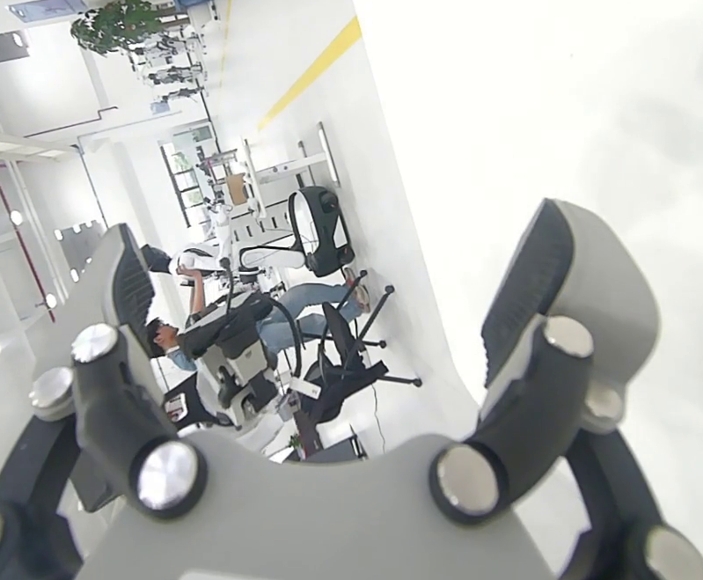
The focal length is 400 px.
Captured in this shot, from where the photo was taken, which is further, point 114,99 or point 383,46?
point 114,99

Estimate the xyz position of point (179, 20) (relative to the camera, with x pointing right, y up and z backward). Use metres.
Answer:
(-2.235, 3.461, -4.255)

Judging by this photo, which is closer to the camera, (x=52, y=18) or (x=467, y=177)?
(x=467, y=177)

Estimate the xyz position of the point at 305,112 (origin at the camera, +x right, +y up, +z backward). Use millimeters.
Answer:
(-358, 1392, -2821)

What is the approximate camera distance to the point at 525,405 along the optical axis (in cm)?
7.1

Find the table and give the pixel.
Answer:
(604,28)

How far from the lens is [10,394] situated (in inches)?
184.69

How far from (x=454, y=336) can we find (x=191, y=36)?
606.0 cm

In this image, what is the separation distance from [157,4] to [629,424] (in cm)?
596.5

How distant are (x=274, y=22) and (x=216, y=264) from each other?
6.240 ft

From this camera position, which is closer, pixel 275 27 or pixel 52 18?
pixel 275 27

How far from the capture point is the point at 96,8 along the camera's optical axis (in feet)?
12.486

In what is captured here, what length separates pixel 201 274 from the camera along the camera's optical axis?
2.820 metres

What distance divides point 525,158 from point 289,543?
26.4cm

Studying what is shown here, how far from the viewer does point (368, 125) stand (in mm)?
1981

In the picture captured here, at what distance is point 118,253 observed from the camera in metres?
0.102

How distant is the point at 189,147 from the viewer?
5.792m

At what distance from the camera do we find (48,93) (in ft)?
16.748
